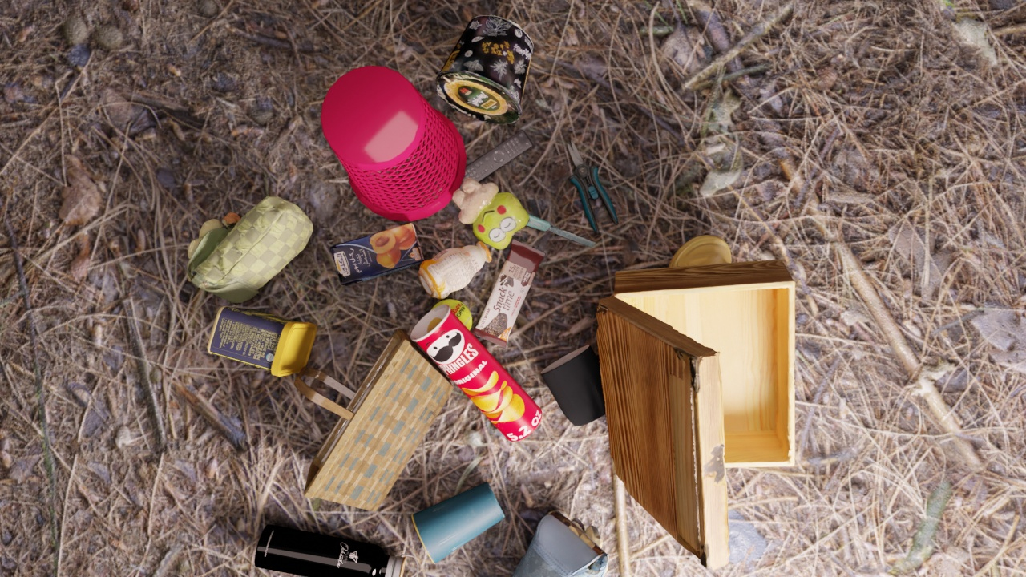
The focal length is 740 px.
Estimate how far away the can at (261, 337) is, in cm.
105.0
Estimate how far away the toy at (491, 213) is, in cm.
109.9
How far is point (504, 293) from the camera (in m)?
1.119
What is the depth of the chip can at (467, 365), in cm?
105.5
